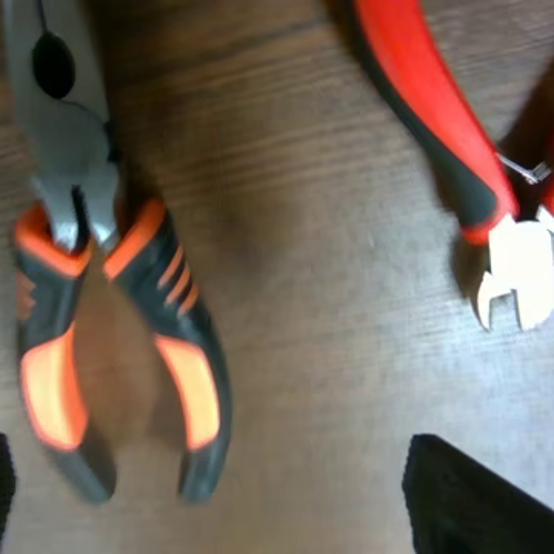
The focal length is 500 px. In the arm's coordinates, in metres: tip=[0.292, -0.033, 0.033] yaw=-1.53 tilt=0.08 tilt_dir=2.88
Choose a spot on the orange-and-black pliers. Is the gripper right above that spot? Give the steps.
Orange-and-black pliers: pixel (173, 290)
Going straight down, the gripper lands at: (210, 361)
Error right in the image: about -0.009 m
Error up in the image: about 0.019 m
Image right, in the arm's axes = (cos(yaw), sin(yaw)) = (cos(-1.53), sin(-1.53)) = (0.041, -0.999)
Image up, in the arm's axes = (-sin(yaw), cos(yaw)) = (0.999, 0.041)
Move = error right * image right + error up * image up = -0.009 * (0.041, -0.999) + 0.019 * (0.999, 0.041) = (0.019, 0.010) m
Target = tip + move = (0.292, -0.033) + (0.019, 0.010) = (0.311, -0.023) m
Distance to move = sqrt(0.019^2 + 0.010^2) = 0.021 m
Lined up (within 0.02 m)? 0.021 >= 0.02, so no
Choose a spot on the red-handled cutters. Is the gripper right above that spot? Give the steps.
Red-handled cutters: pixel (505, 183)
Going straight down, the gripper lands at: (210, 361)
Error right in the image: about 0.059 m
Error up in the image: about 0.045 m
Image right, in the arm's axes = (cos(yaw), sin(yaw)) = (cos(-1.53), sin(-1.53)) = (0.041, -0.999)
Image up, in the arm's axes = (-sin(yaw), cos(yaw)) = (0.999, 0.041)
Move = error right * image right + error up * image up = 0.059 * (0.041, -0.999) + 0.045 * (0.999, 0.041) = (0.047, -0.057) m
Target = tip + move = (0.292, -0.033) + (0.047, -0.057) = (0.339, -0.090) m
Distance to move = sqrt(0.047^2 + (-0.057)^2) = 0.074 m
Lined up (within 0.02 m)? 0.074 >= 0.02, so no
